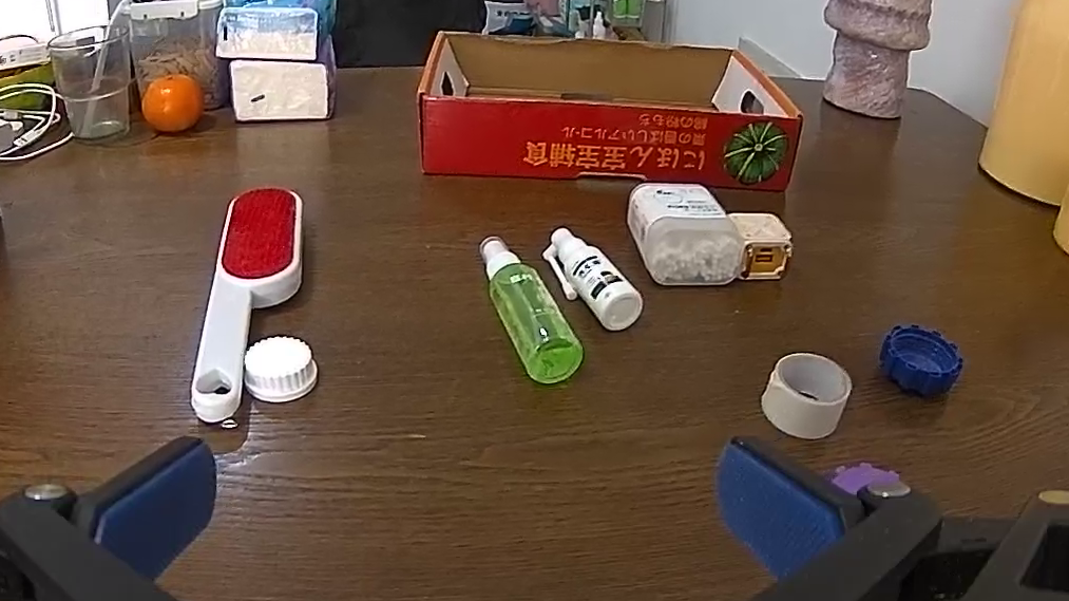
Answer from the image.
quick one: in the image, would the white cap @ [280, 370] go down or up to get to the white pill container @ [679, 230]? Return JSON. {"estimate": "up"}
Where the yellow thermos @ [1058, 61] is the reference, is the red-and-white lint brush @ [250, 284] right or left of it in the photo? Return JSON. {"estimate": "left"}
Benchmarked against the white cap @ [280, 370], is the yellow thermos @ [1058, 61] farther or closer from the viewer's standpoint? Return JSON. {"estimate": "farther"}
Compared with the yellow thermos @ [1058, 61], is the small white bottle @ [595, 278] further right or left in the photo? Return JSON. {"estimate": "left"}
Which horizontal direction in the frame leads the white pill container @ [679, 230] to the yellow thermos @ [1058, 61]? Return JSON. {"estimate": "right"}
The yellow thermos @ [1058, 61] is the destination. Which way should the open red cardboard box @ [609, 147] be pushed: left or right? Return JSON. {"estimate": "right"}
